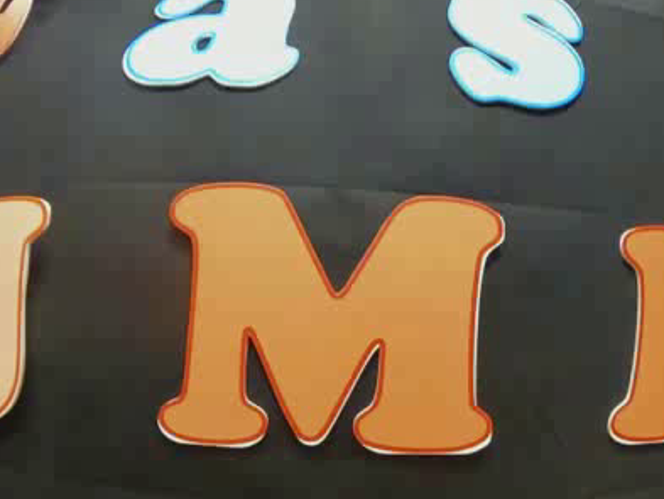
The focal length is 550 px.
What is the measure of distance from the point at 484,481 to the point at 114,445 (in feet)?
1.41

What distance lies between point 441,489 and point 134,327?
16.04 inches

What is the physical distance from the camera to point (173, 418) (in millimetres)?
545

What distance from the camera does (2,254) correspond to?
589 millimetres

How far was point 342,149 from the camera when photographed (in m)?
0.62

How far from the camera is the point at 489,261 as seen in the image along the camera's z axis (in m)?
0.60

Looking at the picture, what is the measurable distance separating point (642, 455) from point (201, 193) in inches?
25.40

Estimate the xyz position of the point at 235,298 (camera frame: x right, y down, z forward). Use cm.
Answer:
(-10.6, 5.9, 58.1)

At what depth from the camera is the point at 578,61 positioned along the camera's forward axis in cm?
65.4

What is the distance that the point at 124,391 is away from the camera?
55.9cm

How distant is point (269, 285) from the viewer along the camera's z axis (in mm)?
585

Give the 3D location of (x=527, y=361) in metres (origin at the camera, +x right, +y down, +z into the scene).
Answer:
(0.222, 0.141, 0.571)

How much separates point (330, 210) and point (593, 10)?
544mm

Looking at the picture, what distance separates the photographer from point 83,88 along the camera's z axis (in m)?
0.65

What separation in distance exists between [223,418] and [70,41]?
2.049ft

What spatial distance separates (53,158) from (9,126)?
0.11 m

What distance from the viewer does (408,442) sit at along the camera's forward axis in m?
0.54

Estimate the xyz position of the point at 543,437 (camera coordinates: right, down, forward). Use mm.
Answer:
(243, 242, 553)
